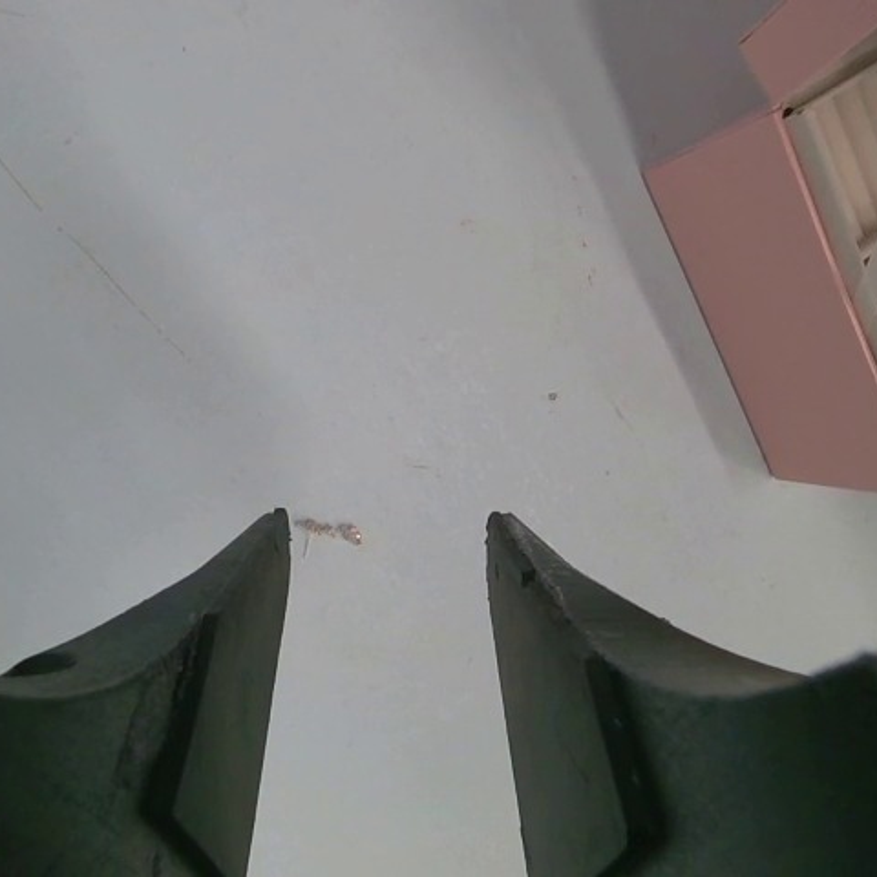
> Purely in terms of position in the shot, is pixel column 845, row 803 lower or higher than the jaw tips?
lower
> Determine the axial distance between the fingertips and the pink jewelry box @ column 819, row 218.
approx. 15.8 cm
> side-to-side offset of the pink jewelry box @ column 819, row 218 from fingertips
right: 16.6 cm
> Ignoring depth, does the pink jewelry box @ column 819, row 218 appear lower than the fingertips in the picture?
no
